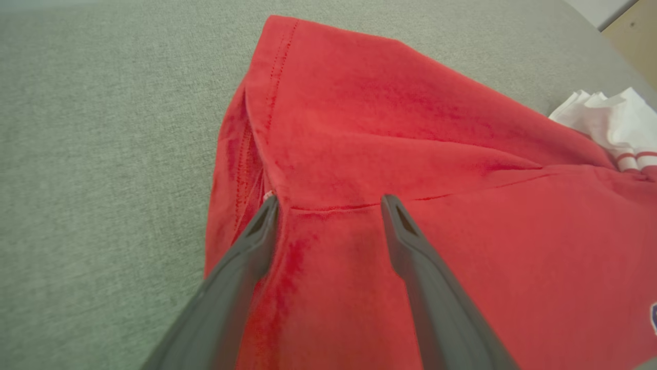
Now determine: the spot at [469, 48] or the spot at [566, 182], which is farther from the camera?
The spot at [469, 48].
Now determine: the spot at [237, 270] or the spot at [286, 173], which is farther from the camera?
The spot at [286, 173].
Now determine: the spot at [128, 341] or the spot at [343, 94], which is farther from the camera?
The spot at [343, 94].
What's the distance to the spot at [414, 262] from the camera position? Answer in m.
0.076 m.
